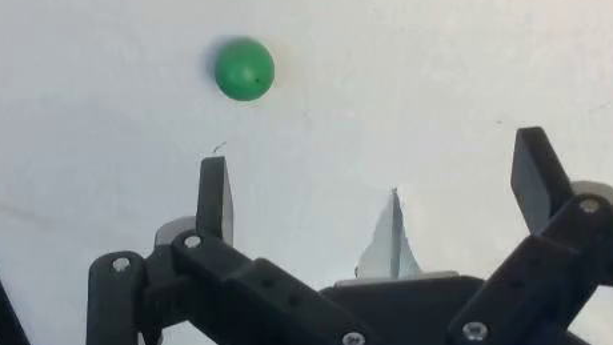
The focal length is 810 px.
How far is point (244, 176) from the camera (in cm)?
68.9
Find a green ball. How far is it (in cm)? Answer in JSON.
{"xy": [244, 61], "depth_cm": 57.1}
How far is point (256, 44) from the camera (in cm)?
57.9
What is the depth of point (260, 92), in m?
0.587
